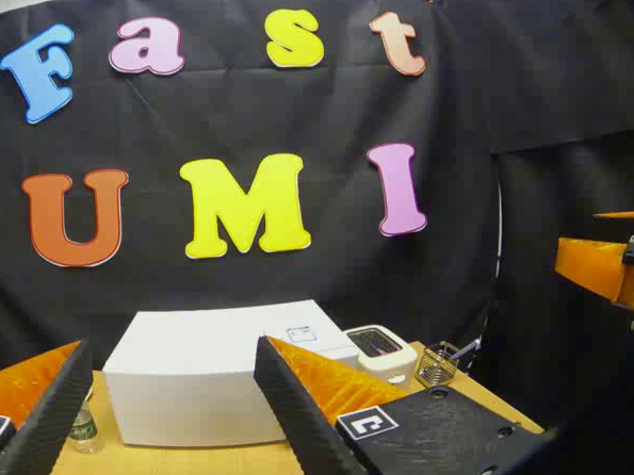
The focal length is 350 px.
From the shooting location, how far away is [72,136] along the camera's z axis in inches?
26.09

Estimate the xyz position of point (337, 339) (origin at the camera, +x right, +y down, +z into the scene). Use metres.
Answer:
(0.044, 0.184, 0.535)

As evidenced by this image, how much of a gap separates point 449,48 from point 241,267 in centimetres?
109.6

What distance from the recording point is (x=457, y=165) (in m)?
1.02

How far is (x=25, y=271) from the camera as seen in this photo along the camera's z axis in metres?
0.63

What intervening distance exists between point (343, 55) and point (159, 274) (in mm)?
906

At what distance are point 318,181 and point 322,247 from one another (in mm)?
202

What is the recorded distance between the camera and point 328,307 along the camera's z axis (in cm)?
95.2

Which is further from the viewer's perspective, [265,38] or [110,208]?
[265,38]

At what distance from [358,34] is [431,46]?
0.935ft

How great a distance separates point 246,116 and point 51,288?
739 millimetres

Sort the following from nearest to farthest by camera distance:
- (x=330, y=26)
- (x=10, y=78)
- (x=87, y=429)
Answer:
(x=87, y=429) → (x=10, y=78) → (x=330, y=26)

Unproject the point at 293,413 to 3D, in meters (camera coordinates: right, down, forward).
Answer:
(-0.002, 0.073, 0.111)

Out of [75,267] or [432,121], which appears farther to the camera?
[432,121]

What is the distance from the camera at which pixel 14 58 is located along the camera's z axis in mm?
537

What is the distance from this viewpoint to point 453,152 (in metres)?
1.02

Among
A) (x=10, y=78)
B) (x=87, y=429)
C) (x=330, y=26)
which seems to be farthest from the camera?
(x=330, y=26)

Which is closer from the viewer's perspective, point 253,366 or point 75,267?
point 253,366

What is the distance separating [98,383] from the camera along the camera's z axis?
0.62m

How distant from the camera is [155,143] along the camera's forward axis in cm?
75.1

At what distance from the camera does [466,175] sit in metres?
1.02

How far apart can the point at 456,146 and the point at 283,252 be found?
2.203 feet

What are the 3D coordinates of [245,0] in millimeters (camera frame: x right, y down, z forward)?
(-140, -814, 796)
